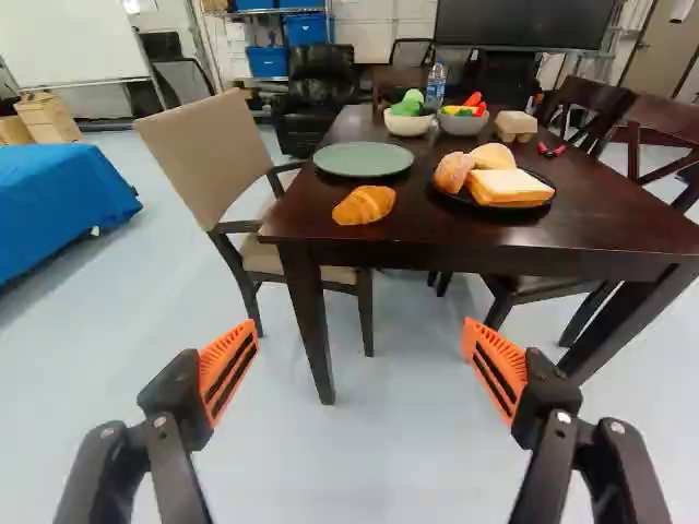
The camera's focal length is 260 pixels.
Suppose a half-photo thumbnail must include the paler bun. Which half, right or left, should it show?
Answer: right
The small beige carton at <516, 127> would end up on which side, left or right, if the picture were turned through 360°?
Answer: right
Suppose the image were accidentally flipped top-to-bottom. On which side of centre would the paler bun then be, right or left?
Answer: right
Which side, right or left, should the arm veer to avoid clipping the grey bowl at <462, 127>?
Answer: left
